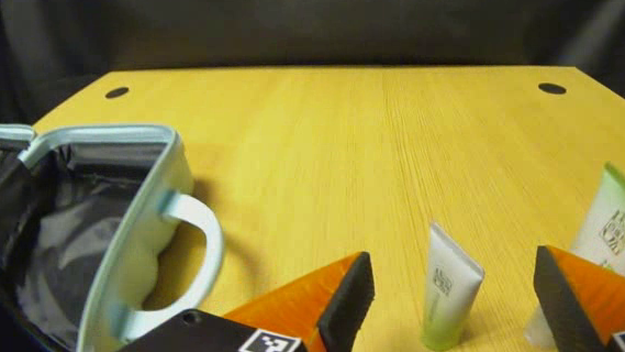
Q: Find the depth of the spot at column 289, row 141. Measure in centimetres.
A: 42 cm
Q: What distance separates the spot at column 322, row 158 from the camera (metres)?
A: 0.39 m
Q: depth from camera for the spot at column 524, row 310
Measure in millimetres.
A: 199 mm
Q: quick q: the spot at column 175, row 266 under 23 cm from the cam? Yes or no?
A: no
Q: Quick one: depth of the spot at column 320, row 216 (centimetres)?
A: 31 cm
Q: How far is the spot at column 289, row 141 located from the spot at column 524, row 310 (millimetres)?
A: 319 mm
